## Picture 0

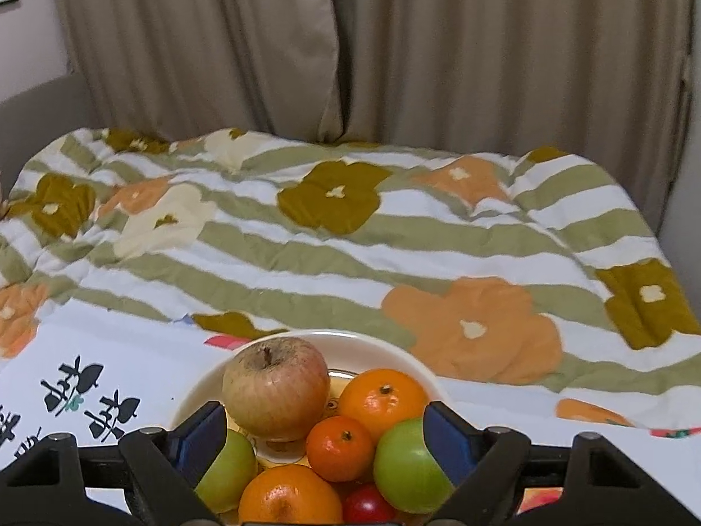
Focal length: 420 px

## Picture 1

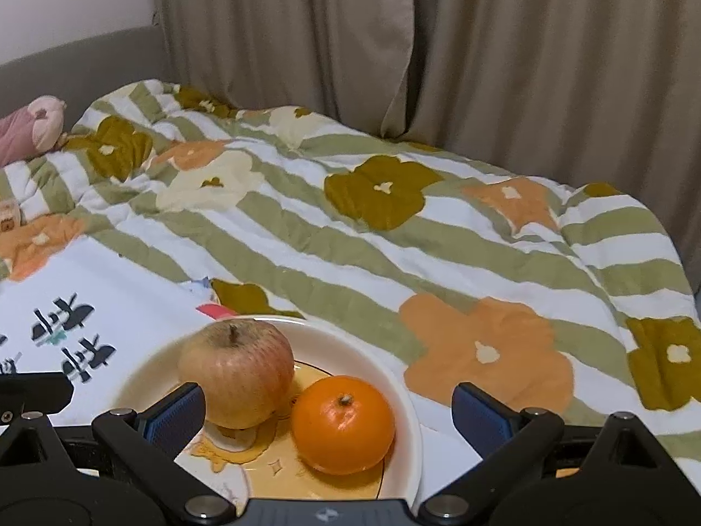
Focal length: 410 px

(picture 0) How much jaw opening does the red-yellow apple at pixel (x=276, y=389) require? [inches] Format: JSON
{"estimate_in": 2.7}

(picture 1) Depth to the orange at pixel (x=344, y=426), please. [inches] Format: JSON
{"estimate_in": 8.4}

